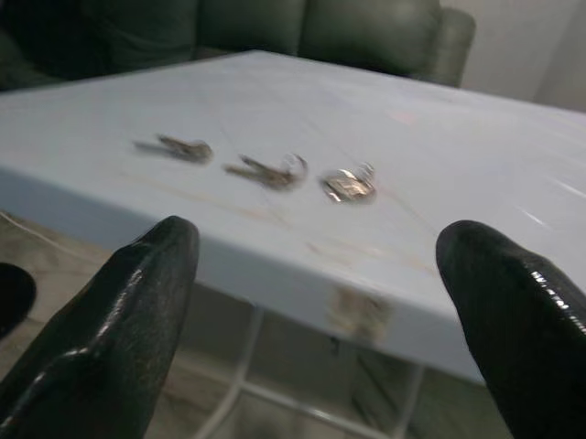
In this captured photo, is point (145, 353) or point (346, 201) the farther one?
point (346, 201)

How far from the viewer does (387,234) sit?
0.25 meters

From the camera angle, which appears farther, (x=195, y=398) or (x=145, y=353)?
(x=195, y=398)

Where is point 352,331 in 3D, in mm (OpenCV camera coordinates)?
(32, 63, 204)

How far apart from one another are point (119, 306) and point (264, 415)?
885 mm

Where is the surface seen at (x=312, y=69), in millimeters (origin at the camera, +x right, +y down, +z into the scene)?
(42, -311, 781)

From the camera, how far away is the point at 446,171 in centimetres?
36.4

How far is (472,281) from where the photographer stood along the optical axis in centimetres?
8.6

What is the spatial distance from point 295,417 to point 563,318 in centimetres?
88.8

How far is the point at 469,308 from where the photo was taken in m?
0.09

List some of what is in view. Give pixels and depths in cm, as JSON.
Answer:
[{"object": "keys", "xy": [269, 172], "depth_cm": 29.4}]

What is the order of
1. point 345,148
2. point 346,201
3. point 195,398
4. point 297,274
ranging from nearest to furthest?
1. point 297,274
2. point 346,201
3. point 345,148
4. point 195,398

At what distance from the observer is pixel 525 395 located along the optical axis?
0.07 meters

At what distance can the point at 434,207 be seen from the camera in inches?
11.44

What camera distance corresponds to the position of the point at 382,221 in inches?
10.25

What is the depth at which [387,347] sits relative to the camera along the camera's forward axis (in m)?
0.20

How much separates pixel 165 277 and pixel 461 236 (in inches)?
2.76

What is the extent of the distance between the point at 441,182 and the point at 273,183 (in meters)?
0.16
